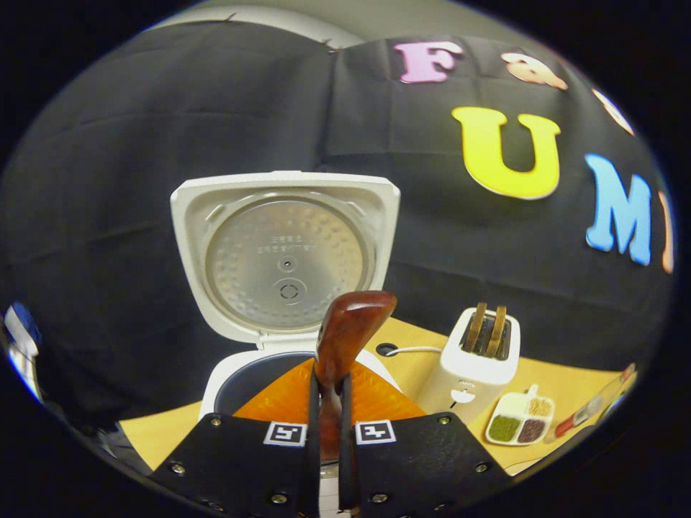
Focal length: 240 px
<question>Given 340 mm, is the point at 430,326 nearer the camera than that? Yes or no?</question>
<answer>No.</answer>
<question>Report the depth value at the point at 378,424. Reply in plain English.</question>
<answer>In camera coordinates, the point at 378,424 has a depth of 65 mm.</answer>
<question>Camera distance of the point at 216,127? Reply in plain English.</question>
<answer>The image puts the point at 216,127 at a depth of 664 mm.</answer>
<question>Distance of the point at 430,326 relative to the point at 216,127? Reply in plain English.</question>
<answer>Going straight from the point at 216,127 to the point at 430,326 covers 1167 mm.</answer>
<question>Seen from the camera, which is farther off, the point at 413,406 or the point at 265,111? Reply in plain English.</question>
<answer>Comparing the point at 413,406 with the point at 265,111, the object at greater depth is the point at 265,111.</answer>
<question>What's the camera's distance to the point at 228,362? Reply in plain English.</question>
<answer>Along the camera's viewing axis, the point at 228,362 is 256 mm out.</answer>
